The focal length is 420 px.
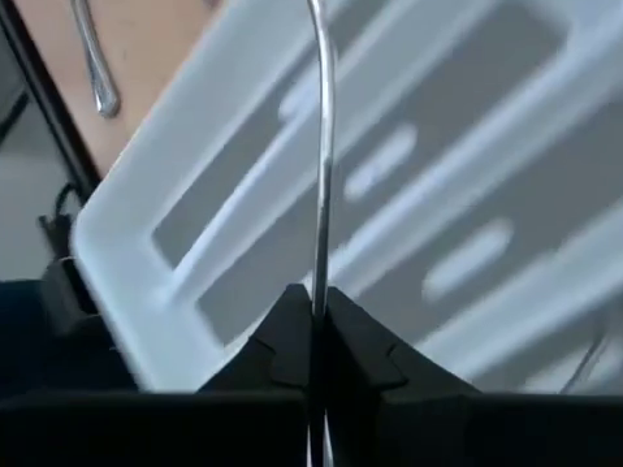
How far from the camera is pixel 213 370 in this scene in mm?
252

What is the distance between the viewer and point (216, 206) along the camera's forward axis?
254mm

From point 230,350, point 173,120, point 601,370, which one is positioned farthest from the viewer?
point 230,350

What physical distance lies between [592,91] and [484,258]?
76mm

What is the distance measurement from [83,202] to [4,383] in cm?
13.6

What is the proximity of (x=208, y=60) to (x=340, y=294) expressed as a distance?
0.512 feet

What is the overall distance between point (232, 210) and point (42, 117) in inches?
8.64

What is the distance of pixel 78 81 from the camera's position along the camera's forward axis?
310 millimetres

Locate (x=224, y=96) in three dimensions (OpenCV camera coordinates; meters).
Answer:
(-0.047, -0.074, 0.224)

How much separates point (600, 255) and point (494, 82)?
0.271 feet

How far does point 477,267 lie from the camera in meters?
0.194

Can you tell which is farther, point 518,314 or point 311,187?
point 311,187

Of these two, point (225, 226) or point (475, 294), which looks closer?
point (475, 294)

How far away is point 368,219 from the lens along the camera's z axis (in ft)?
0.702

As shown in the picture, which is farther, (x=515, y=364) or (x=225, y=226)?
(x=225, y=226)

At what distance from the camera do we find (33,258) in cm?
159.4

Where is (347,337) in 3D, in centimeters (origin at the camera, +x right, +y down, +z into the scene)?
(0.6, 1.9, 7.6)

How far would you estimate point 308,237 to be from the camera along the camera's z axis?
0.749ft

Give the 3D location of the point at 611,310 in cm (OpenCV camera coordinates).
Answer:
(11.6, 3.0, 17.5)

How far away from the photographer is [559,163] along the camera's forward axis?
0.180m

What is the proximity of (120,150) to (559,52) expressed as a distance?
26.6 cm

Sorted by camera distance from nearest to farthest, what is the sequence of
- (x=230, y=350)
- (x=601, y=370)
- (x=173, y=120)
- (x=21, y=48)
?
(x=601, y=370), (x=173, y=120), (x=230, y=350), (x=21, y=48)

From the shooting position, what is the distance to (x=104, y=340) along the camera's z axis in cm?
25.9
